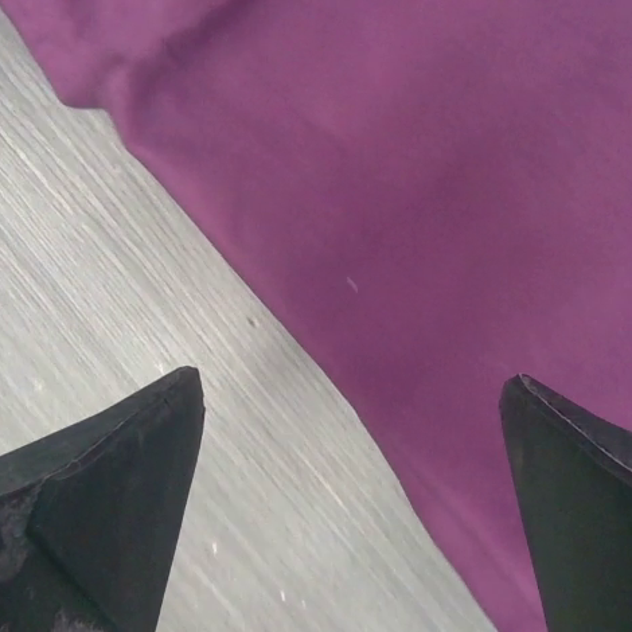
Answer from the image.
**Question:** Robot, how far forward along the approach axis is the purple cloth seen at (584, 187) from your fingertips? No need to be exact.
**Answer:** The purple cloth seen at (584, 187) is 9 centimetres ahead.

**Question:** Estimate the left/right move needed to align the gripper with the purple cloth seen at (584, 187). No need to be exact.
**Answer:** 8 centimetres to the right.

